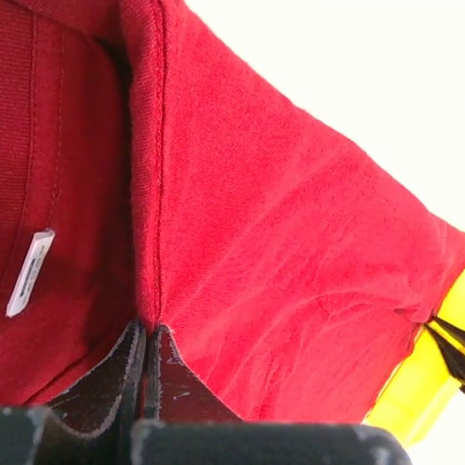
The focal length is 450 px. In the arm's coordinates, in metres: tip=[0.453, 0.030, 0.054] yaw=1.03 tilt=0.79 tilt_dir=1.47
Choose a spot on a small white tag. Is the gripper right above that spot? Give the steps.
Small white tag: at (42, 241)
Spot straight below the gripper: (90, 285)
Gap right in the picture: about -0.018 m
Gap up in the picture: about 0.028 m
Picture right, in the arm's axes = (cos(yaw), sin(yaw)) = (cos(1.03), sin(1.03)) = (0.515, 0.857)
Picture up, in the arm's axes = (-sin(yaw), cos(yaw)) = (-0.857, 0.515)
Move = gap right * picture right + gap up * picture up = -0.018 * (0.515, 0.857) + 0.028 * (-0.857, 0.515) = (-0.033, -0.001) m
Target = tip + move = (0.453, 0.030) + (-0.033, -0.001) = (0.420, 0.029) m
Distance to move = sqrt((-0.033)^2 + (-0.001)^2) = 0.033 m
Lined up (within 0.02 m)? 0.033 >= 0.02, so no
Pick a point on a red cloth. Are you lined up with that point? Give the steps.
Red cloth: at (208, 210)
Spot straight below the gripper: (90, 285)
Gap right in the picture: about 0.054 m
Gap up in the picture: about 0.019 m
Picture right, in the arm's axes = (cos(yaw), sin(yaw)) = (cos(1.03), sin(1.03)) = (0.515, 0.857)
Picture up, in the arm's axes = (-sin(yaw), cos(yaw)) = (-0.857, 0.515)
Move = gap right * picture right + gap up * picture up = 0.054 * (0.515, 0.857) + 0.019 * (-0.857, 0.515) = (0.012, 0.056) m
Target = tip + move = (0.453, 0.030) + (0.012, 0.056) = (0.465, 0.086) m
Distance to move = sqrt(0.012^2 + 0.056^2) = 0.057 m
Lined up (within 0.02 m)? 0.057 >= 0.02, so no
